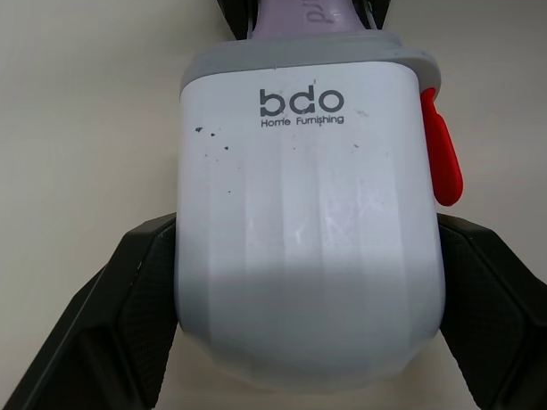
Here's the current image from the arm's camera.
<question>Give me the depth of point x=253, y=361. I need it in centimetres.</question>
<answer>approx. 7.1 cm</answer>
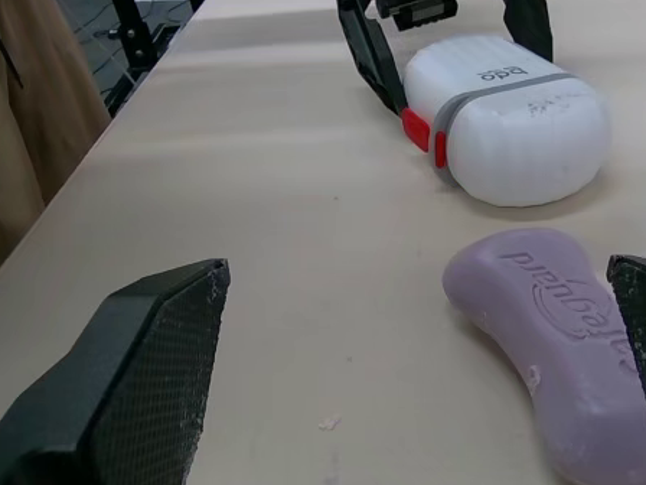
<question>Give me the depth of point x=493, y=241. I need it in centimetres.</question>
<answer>approx. 17.6 cm</answer>
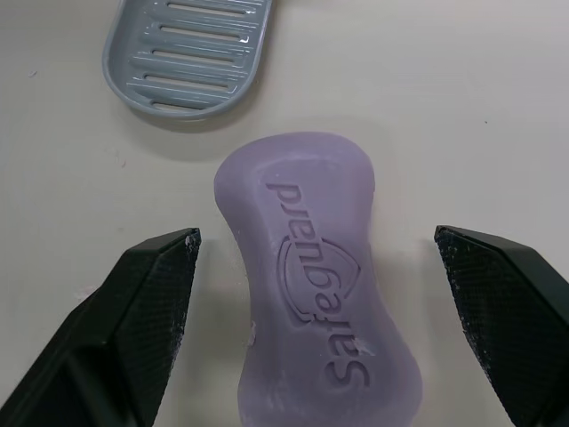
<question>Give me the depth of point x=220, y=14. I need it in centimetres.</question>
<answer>approx. 14.1 cm</answer>
